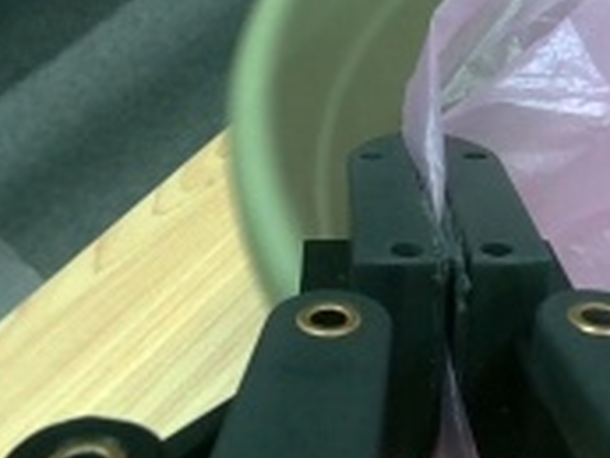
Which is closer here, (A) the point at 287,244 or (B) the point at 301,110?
(A) the point at 287,244

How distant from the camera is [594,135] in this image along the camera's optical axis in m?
0.13

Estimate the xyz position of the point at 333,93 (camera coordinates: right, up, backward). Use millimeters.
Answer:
(7, 32, -179)

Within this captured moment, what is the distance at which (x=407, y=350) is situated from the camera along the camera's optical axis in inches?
3.37

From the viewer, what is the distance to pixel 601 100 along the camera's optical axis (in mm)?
128

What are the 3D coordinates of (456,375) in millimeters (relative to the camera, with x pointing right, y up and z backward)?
(17, -17, -87)

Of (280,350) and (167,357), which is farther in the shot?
(167,357)

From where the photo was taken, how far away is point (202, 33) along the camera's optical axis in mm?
1623

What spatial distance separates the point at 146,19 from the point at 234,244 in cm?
143.4

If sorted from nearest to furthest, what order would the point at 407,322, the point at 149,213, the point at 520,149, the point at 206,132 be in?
the point at 407,322 < the point at 520,149 < the point at 149,213 < the point at 206,132

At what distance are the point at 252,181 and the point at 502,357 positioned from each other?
0.06 m

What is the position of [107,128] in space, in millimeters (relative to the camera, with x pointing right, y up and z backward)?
(-380, 196, -1504)

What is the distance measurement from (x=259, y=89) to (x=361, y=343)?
90 millimetres

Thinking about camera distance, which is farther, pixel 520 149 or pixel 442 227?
pixel 520 149

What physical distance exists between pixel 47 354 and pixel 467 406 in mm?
319

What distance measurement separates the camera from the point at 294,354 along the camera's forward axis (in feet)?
0.23

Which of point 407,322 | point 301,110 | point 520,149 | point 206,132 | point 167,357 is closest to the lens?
point 407,322

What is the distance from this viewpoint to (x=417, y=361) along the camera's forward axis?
0.09 m

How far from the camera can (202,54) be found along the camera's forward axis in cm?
157.8

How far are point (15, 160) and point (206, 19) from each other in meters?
0.49

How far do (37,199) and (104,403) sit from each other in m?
1.16

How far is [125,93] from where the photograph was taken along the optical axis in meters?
1.56

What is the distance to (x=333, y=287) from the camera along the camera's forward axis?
0.09 metres
